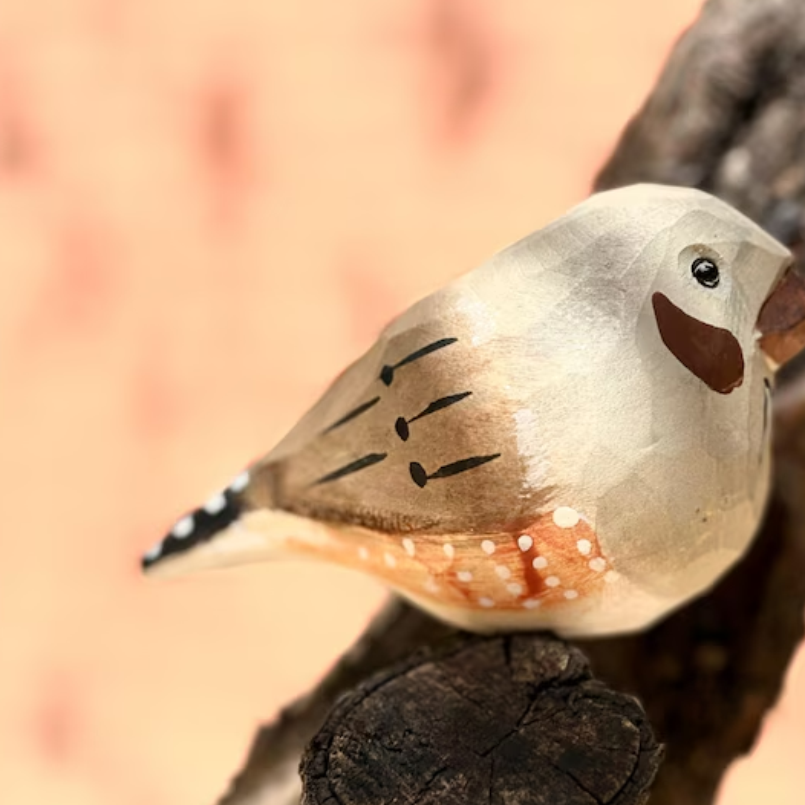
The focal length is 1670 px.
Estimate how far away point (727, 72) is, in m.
0.30
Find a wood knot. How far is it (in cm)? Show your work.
Location: (478, 764)
Opposite edges: (303, 795), (652, 733)
Size in the image = √((652 − 303)² + (795 − 733)²) = 354 px
Real size ≈ 4.5 cm
Distance from the camera = focal length × real size / size in the image = 1670 × 4.5 / 354 = 21.2 cm
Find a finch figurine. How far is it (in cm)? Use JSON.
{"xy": [544, 429], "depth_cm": 22.6}
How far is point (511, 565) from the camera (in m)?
0.23
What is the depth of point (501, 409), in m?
0.23
